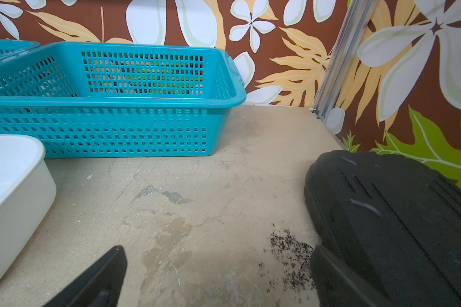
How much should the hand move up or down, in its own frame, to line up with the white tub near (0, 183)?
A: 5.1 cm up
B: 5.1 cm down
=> B
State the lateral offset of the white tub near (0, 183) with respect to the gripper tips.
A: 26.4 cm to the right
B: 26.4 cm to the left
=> B
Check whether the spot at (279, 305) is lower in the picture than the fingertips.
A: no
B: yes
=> B
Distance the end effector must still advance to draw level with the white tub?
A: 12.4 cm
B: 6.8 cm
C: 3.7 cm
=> A
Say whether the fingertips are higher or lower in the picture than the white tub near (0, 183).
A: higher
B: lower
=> B
